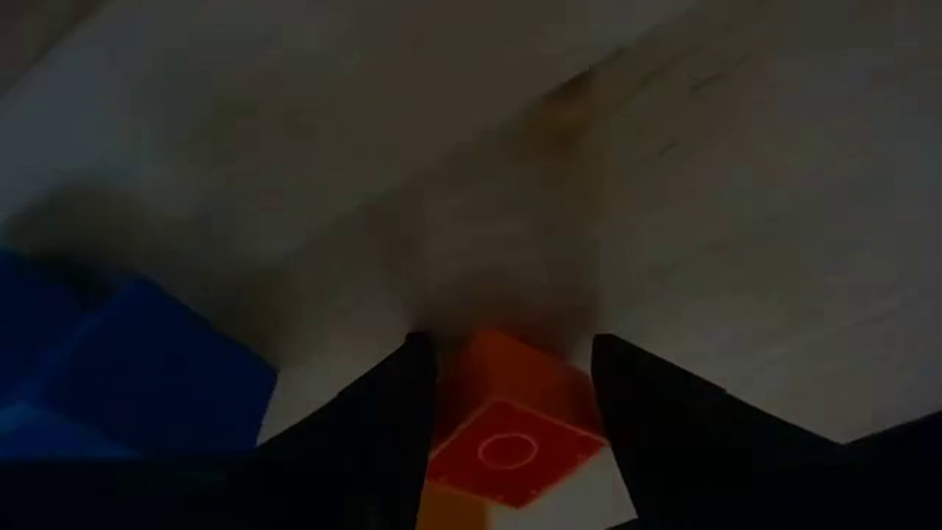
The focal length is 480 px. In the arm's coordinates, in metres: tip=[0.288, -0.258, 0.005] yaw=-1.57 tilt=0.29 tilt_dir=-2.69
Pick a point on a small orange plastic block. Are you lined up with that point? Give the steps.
Small orange plastic block: at (512, 440)
Where the gripper would land: (518, 352)
Gap right in the picture ≈ -0.005 m
Gap up in the picture ≈ -0.008 m
Picture right, in the arm's axes = (cos(yaw), sin(yaw)) = (cos(-1.57), sin(-1.57)) = (0.001, -1.000)
Picture up, in the arm's axes = (-sin(yaw), cos(yaw)) = (1.000, 0.001)
Move = gap right × picture right + gap up × picture up = -0.005 × (0.001, -1.000) + (-0.008) × (1.000, 0.001) = (-0.008, 0.005) m
Target = tip + move = (0.288, -0.258) + (-0.008, 0.005) = (0.280, -0.253) m
Distance to move = √((-0.008)² + 0.005²) = 0.009 m
Lined up (within 0.02 m)? 0.009 < 0.02, so yes
